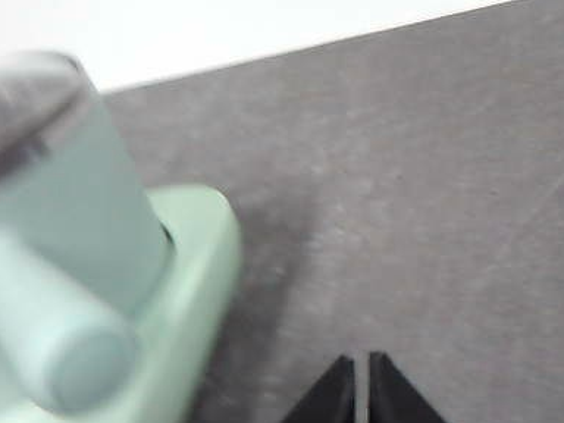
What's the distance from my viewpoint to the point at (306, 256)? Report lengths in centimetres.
39.3 cm
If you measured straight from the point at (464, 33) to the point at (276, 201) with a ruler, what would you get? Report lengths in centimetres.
28.7 cm
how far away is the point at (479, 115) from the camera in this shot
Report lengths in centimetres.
47.0 cm
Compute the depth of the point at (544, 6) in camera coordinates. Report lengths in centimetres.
60.8 cm
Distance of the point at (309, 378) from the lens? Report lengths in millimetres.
309 mm
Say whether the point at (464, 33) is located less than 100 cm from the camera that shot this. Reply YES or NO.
YES
